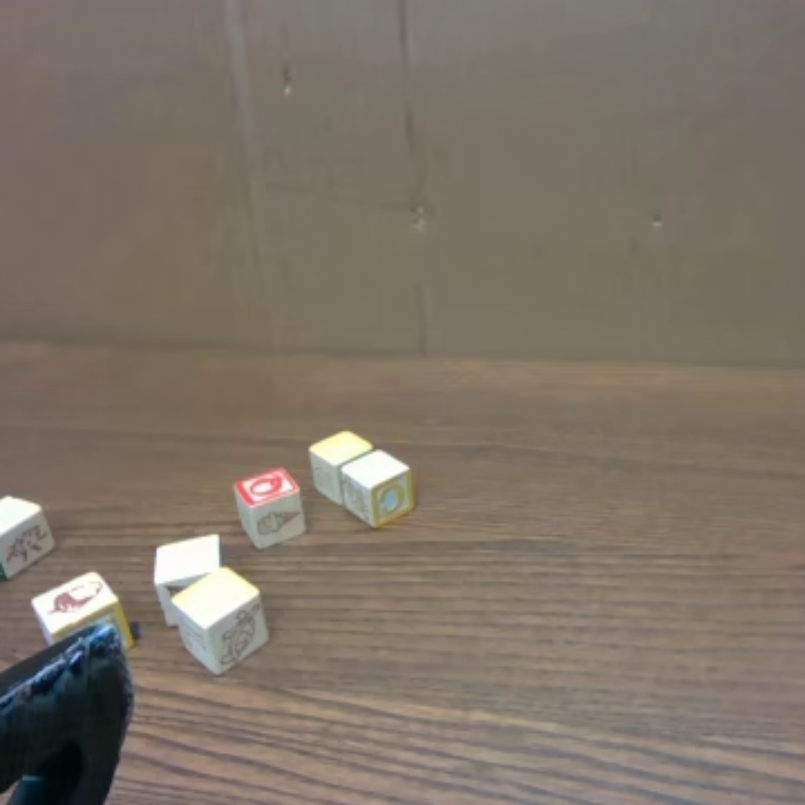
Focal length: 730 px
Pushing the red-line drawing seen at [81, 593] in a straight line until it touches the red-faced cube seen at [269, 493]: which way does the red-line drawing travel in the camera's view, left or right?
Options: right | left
right
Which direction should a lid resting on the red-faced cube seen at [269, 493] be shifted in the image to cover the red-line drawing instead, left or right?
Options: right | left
left
